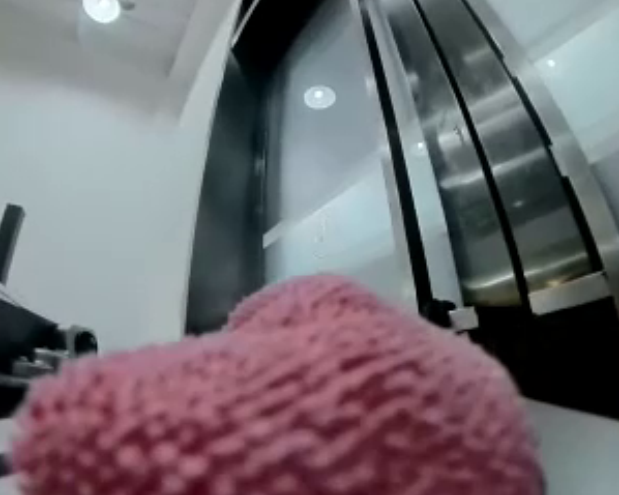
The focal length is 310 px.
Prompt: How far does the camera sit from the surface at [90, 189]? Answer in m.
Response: 3.53 m or so.

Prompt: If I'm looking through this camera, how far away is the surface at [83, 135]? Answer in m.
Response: I'd say 3.63 m.

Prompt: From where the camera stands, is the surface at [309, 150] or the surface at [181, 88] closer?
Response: Going with the surface at [309, 150].

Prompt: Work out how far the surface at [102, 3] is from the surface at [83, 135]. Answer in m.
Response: About 1.74 m apart.

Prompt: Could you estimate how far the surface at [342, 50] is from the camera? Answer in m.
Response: 0.85 m or so.

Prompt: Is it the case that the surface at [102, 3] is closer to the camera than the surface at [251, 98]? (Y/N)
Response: N

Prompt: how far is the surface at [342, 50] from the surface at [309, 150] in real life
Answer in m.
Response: Straight line: 0.34 m.

